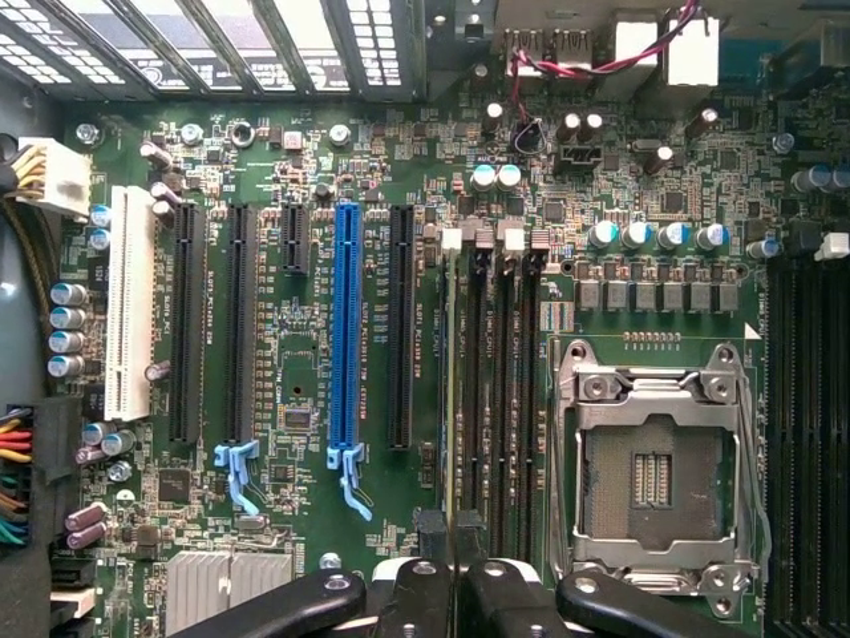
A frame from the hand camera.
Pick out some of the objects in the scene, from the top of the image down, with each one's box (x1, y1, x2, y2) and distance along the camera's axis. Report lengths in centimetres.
green computer motherboard: [68, 85, 839, 638]; 19.4 cm
white power connector: [17, 137, 92, 222]; 19.2 cm
silver metal heatsink: [166, 550, 292, 637]; 19.2 cm

